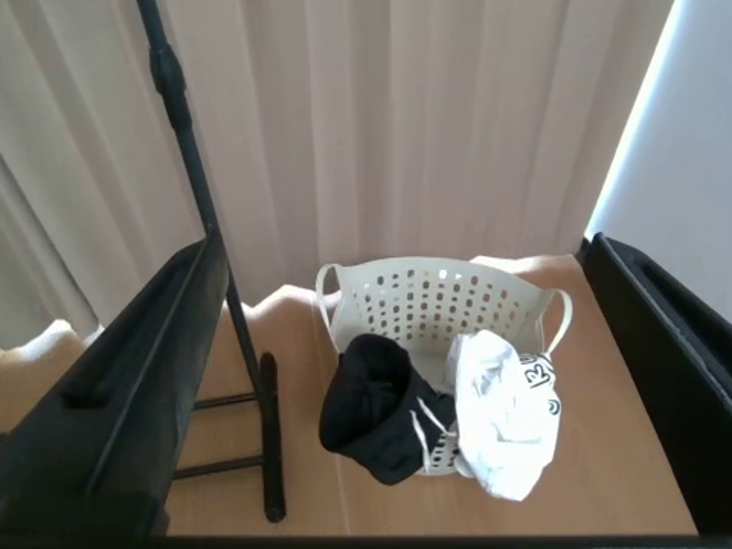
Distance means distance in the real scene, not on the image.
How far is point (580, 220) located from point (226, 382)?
110.4 cm

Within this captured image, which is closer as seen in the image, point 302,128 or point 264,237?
point 302,128

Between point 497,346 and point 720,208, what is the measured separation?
2.000 feet

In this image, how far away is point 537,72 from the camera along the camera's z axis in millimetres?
1114

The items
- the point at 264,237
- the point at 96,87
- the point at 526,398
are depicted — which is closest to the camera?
the point at 526,398

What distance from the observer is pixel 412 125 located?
45.05 inches

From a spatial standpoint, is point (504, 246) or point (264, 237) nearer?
point (264, 237)

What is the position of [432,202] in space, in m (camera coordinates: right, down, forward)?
(0.178, -0.194, 1.322)

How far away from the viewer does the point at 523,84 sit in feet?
3.703

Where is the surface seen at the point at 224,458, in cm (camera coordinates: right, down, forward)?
(-31.2, 40.7, 110.1)

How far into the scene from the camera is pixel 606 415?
1.171 meters

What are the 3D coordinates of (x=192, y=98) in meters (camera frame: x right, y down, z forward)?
(-0.349, -0.357, 1.004)

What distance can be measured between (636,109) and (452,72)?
1.662 ft

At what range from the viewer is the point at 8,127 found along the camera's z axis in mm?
948

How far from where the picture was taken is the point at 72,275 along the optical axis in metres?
1.196

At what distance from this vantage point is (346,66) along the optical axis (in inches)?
40.77

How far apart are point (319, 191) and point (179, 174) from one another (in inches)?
12.92

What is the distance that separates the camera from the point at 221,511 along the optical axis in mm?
1018

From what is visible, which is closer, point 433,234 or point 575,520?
point 575,520

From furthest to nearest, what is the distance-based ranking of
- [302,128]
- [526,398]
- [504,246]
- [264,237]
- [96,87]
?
[504,246] → [264,237] → [302,128] → [96,87] → [526,398]

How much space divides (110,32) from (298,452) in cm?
92.2

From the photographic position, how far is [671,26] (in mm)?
1079

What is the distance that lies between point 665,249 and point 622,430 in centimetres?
45.0
